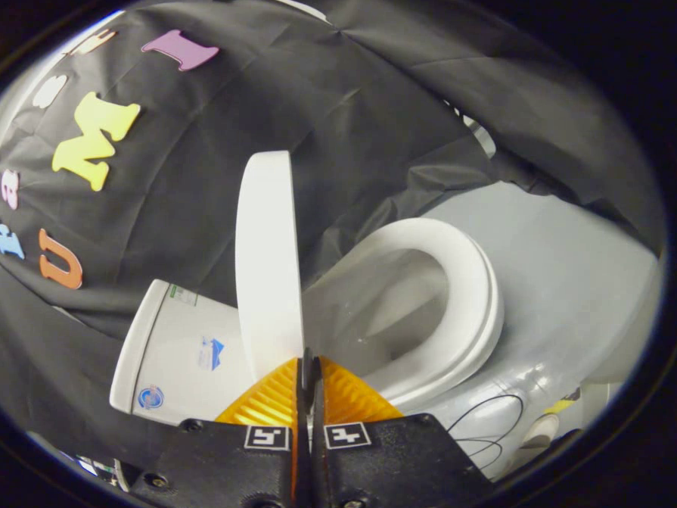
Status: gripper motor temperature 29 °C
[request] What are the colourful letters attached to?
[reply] Dark fabric.
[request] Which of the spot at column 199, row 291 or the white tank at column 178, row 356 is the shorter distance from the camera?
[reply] the white tank at column 178, row 356
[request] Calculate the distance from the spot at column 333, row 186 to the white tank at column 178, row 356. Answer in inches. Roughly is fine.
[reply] ~32 inches
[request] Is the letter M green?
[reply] No, it's yellow.
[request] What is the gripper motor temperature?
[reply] 29 °C.
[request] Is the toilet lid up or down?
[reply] Up.
